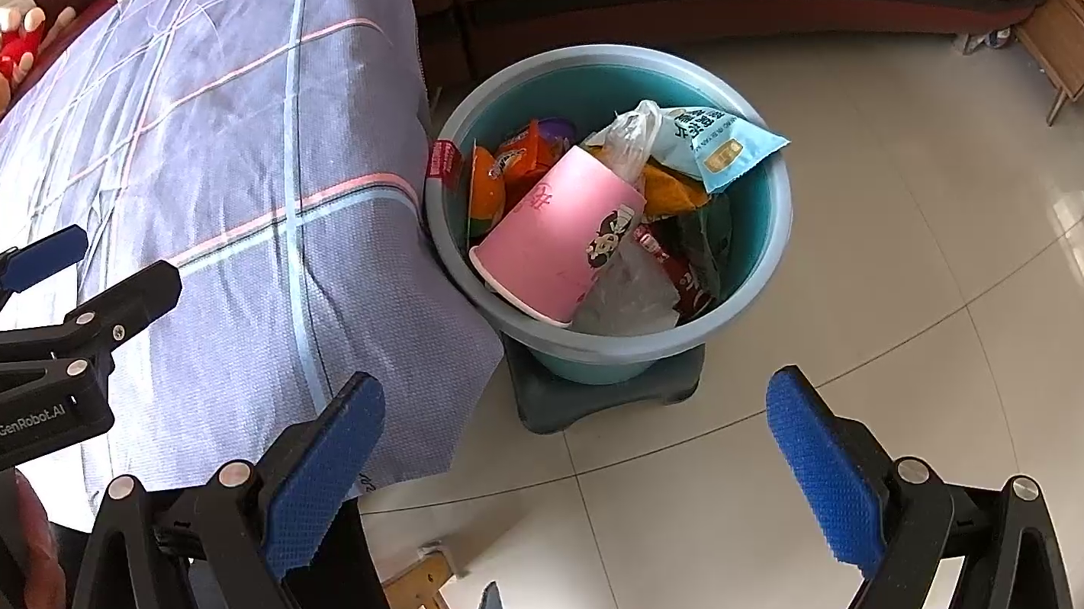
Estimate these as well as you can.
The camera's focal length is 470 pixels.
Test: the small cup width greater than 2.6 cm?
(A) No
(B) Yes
(B) Yes

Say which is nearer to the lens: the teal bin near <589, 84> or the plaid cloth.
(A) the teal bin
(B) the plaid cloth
(B) the plaid cloth

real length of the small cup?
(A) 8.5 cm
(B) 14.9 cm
(A) 8.5 cm

